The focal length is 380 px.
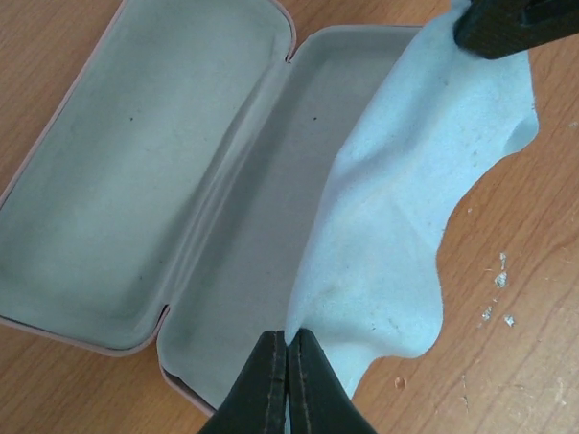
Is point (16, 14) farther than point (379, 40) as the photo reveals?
Yes

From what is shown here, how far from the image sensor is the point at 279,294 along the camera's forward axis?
5.57 inches

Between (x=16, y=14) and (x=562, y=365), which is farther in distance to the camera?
(x=16, y=14)

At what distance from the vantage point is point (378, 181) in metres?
0.10

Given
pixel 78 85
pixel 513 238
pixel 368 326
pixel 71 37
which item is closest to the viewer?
pixel 368 326

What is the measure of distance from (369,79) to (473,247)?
0.277 feet

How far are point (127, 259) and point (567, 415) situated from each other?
187 millimetres

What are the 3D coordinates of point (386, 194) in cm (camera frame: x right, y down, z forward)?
(2.7, -0.6, 10.4)

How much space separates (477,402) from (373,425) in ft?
0.14

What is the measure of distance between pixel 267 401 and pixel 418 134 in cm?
7.9

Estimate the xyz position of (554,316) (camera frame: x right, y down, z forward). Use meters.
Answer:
(0.110, 0.041, 0.157)

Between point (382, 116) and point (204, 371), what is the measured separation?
0.11 metres

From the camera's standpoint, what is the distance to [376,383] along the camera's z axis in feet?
0.50

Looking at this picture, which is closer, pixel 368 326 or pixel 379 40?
pixel 368 326

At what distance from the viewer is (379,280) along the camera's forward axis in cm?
10.5

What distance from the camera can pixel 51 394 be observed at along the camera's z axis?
152 millimetres

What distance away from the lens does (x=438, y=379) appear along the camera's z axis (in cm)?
15.2

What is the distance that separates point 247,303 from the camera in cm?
14.4

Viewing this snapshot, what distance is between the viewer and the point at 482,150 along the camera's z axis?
0.12 m

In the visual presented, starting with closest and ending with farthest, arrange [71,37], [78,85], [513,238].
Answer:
[78,85], [513,238], [71,37]

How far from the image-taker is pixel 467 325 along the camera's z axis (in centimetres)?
15.6

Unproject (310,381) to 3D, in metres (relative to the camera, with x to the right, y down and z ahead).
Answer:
(0.004, 0.029, 0.067)

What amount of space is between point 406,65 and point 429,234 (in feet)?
0.16
